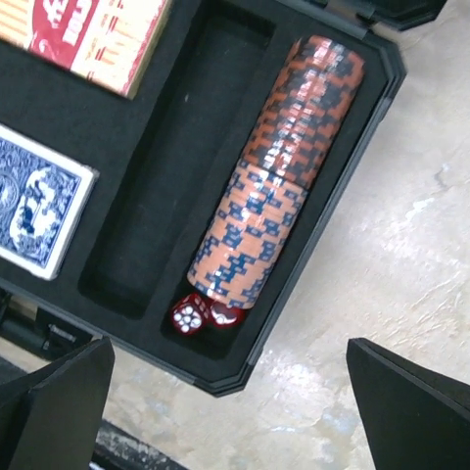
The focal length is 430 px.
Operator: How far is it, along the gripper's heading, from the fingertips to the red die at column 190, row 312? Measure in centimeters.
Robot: 6.5cm.
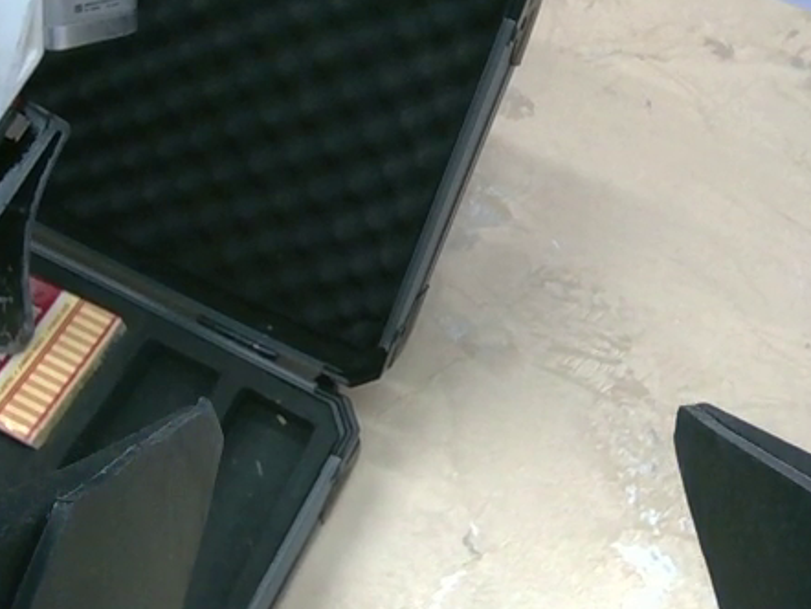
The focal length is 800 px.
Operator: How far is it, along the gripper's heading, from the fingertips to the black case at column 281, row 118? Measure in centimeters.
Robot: 22.3cm.
